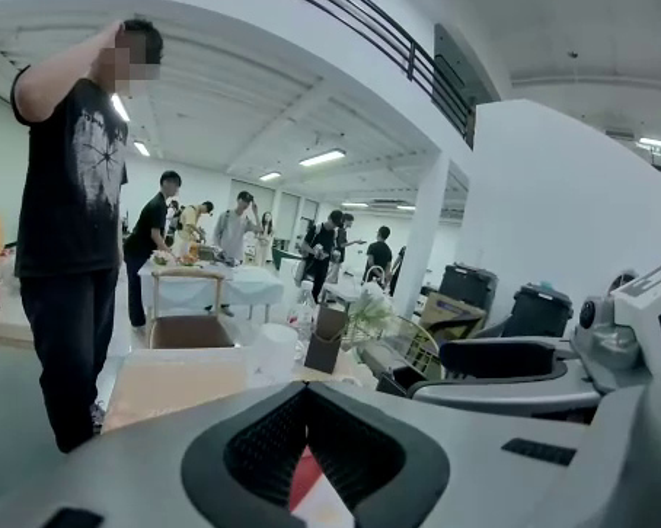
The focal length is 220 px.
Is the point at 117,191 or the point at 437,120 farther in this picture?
the point at 437,120

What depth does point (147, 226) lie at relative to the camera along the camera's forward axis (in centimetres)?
152.3

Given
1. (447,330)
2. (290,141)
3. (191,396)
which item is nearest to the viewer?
(191,396)

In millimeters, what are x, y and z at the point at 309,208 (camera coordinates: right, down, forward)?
(-482, -1309, 5090)

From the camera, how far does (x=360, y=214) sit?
5.34 m

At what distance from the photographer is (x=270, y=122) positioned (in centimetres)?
283.1

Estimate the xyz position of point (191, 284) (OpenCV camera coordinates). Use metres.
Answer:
(-1.150, 0.162, 1.603)

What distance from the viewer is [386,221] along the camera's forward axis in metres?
4.93

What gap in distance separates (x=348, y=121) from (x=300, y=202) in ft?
8.52

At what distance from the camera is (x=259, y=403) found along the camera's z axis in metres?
0.07

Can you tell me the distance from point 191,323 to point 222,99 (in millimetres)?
2770

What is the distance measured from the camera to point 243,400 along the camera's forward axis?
74 mm

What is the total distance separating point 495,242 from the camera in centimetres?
255.6

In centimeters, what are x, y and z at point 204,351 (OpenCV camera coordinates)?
(-32.4, 22.7, 48.8)

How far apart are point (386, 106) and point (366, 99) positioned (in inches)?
8.17

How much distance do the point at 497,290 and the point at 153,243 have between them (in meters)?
3.77

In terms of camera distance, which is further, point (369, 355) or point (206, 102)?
point (206, 102)

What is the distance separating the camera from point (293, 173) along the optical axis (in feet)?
15.04

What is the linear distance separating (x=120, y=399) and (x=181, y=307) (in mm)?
1600

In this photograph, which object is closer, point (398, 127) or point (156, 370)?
point (156, 370)

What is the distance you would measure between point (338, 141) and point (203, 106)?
6.747 feet

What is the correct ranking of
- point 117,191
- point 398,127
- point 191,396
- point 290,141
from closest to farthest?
point 191,396, point 117,191, point 398,127, point 290,141

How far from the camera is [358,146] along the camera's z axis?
3317 millimetres
